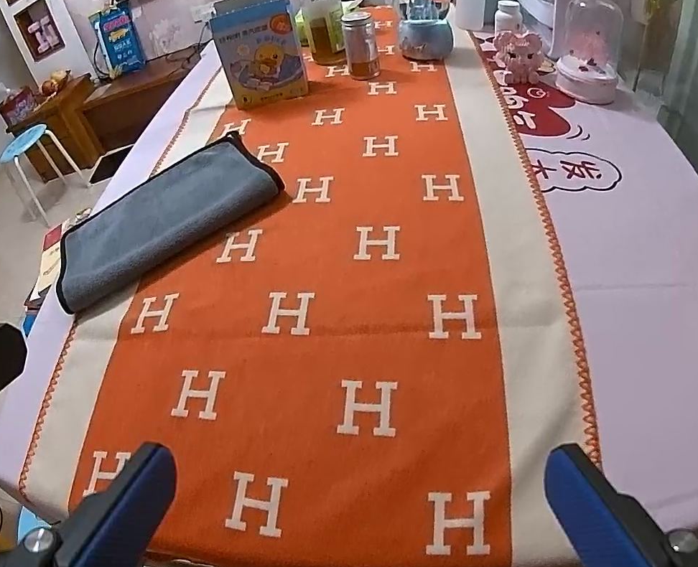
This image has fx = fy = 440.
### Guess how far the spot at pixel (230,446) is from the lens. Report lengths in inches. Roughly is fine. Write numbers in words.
Thirteen inches

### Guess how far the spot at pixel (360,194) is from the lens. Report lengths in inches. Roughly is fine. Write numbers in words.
Nineteen inches

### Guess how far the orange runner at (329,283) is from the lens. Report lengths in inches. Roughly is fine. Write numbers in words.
Sixteen inches

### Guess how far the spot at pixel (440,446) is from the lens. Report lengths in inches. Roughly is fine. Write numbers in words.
Twelve inches

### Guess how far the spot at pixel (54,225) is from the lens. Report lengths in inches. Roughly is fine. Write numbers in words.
Seventy-eight inches

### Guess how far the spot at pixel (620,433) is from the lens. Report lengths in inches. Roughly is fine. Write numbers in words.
Eleven inches

